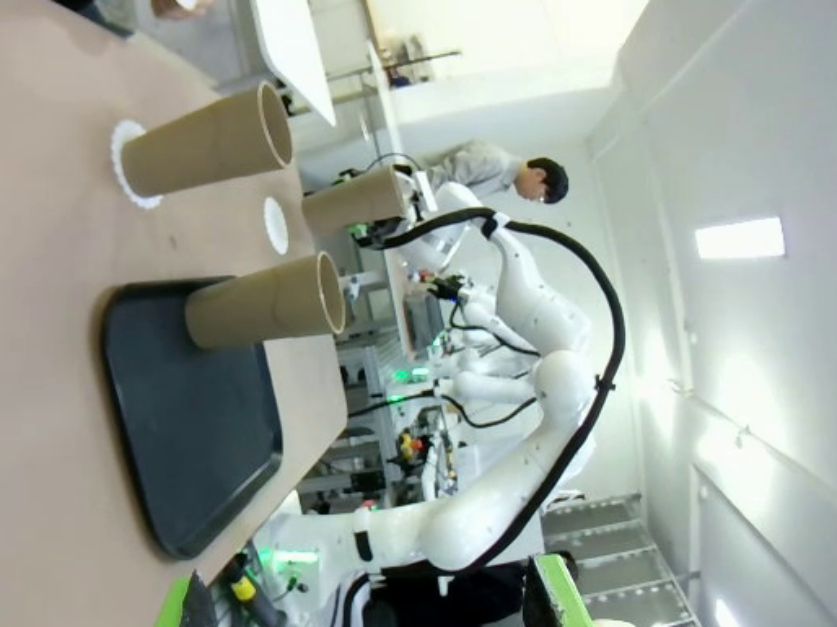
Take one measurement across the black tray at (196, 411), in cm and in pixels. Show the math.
Actual size ≈ 26.3 cm
Edges: (167, 282), (223, 527)
Size in the image = sqrt((223 - 167)^2 + (527 - 282)^2) = 251 px
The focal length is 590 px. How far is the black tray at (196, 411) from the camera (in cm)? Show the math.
Depth = focal length * actual size / size in the image = 590 * 26.3 / 251 = 61.8 cm
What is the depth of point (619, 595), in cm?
392.0
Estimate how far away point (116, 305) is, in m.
0.50
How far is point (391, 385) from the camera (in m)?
2.65
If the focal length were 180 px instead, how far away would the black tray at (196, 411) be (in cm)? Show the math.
Depth = focal length * actual size / size in the image = 180 * 26.3 / 251 = 18.9 cm
